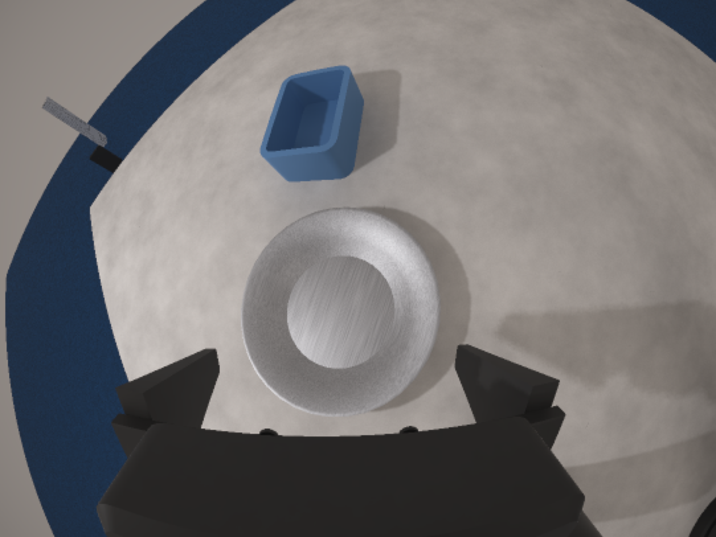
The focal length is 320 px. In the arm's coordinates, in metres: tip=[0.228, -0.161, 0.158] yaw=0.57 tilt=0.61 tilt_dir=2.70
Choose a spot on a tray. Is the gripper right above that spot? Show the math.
Tray: pixel (313, 126)
Spot straight below the gripper: (386, 358)
Error right in the image ≈ -0.067 m
Error up in the image ≈ 0.239 m
Image right, in the arm's axes = (cos(yaw), sin(yaw)) = (cos(0.57), sin(0.57)) = (0.842, 0.540)
Image up, in the arm's axes = (-sin(yaw), cos(yaw)) = (-0.540, 0.842)
Move = error right × image right + error up × image up = -0.067 × (0.842, 0.540) + 0.239 × (-0.540, 0.842) = (-0.185, 0.165) m
New position = tip + move = (0.228, -0.161) + (-0.185, 0.165) = (0.043, 0.004) m
Distance to move = √((-0.185)² + 0.165²) = 0.248 m
Lined up (within 0.02 m)? 0.248 ≥ 0.02, so no
